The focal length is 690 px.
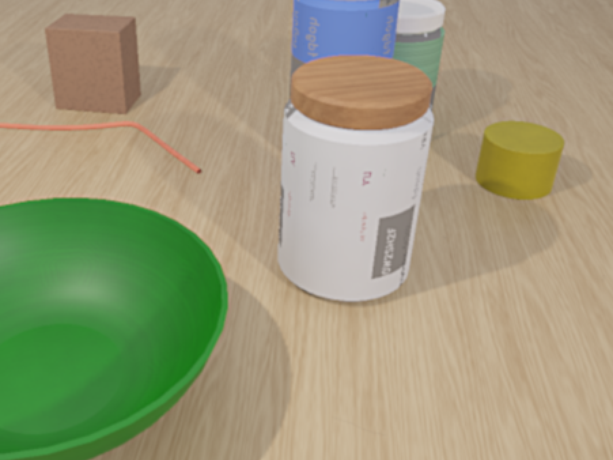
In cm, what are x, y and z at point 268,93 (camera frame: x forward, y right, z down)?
(66.2, -3.6, -13.2)

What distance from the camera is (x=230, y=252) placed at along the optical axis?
1.450 feet

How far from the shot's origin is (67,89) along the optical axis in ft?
1.97

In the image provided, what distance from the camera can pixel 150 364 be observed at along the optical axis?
34.5 cm

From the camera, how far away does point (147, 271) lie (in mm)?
378

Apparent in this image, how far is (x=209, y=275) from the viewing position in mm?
344

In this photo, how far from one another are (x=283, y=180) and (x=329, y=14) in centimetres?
14.4

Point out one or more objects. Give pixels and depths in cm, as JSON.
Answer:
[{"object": "jar", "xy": [352, 174], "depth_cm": 35.6}, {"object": "box", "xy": [94, 63], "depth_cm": 58.3}, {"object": "cylinder", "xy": [518, 159], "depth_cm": 50.1}]

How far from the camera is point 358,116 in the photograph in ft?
1.12

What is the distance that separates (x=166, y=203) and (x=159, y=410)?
24.0 centimetres

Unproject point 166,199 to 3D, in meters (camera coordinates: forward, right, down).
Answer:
(0.491, -0.101, -0.022)

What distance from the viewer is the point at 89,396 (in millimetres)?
328

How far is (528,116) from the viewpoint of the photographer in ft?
2.10

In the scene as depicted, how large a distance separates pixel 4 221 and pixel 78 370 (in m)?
0.10
